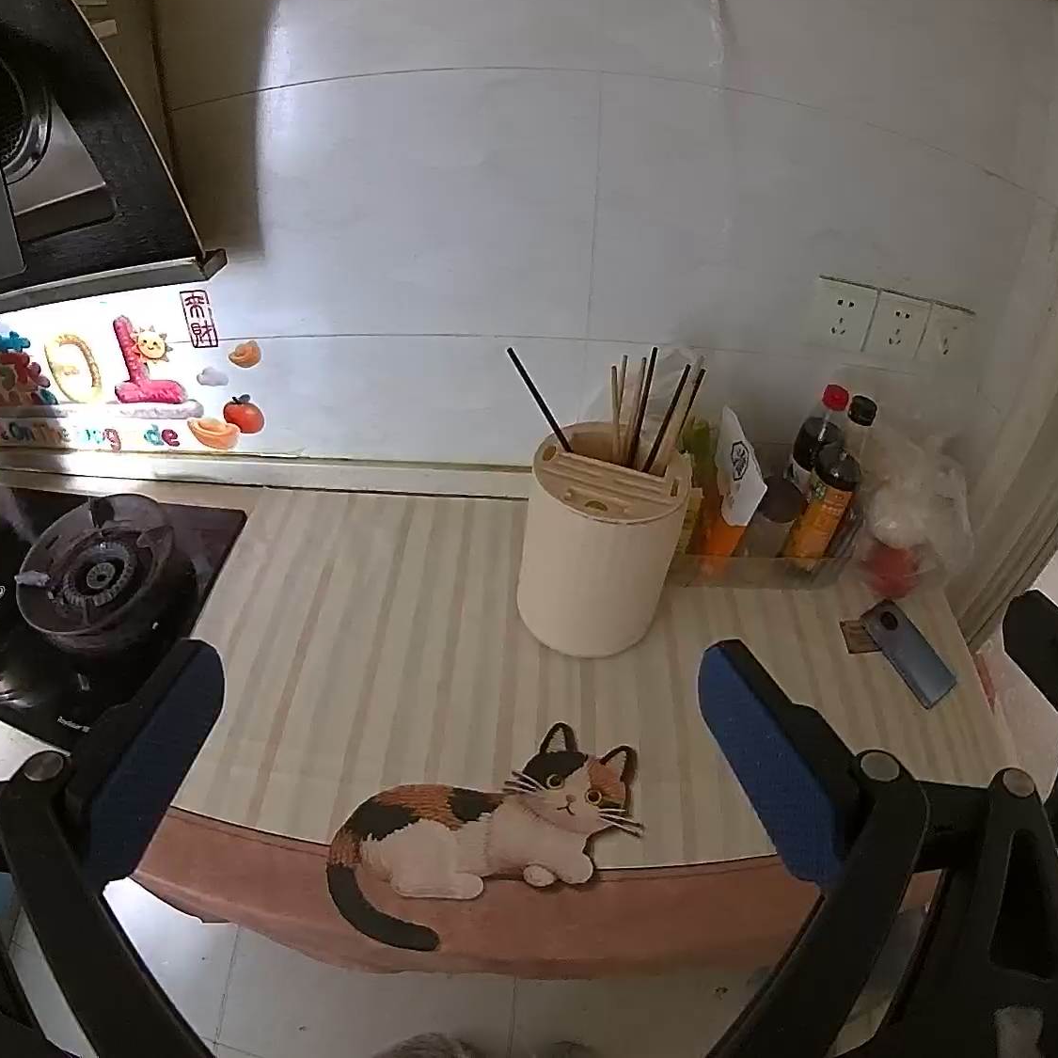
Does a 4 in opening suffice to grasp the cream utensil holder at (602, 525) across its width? nope
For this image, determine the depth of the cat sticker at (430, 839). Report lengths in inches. Around 16.8 in.
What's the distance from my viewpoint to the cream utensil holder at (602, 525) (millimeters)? About 453 mm from the camera.
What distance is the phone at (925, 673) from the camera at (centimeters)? Roughly 49.3 cm from the viewpoint.
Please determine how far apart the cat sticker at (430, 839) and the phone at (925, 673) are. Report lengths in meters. 0.592 m or so.
